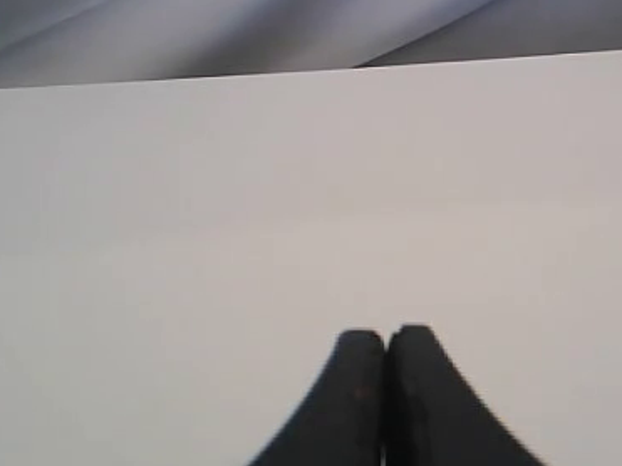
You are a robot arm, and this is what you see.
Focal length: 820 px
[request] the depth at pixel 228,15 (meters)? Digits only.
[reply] 0.948
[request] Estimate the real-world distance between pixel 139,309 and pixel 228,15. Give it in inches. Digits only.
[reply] 22.4
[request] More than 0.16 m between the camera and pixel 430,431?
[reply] nope
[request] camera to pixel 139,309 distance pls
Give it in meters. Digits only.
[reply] 0.457
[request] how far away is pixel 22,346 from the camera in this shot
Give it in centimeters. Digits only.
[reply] 44.5
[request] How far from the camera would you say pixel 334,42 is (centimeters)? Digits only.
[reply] 96.6
